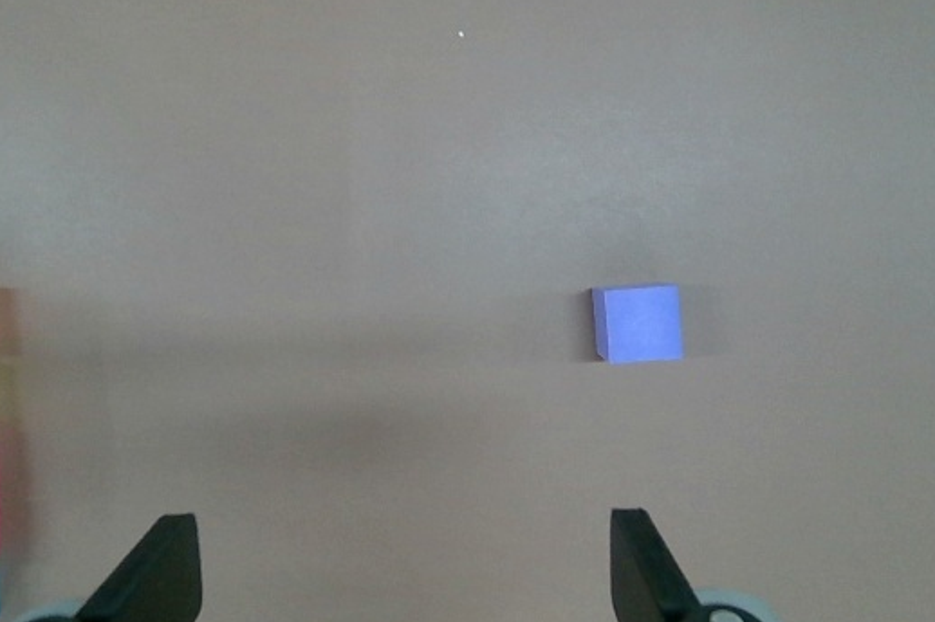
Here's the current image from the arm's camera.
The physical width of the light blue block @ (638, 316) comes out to three inches.
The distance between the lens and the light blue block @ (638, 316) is twenty-two inches.
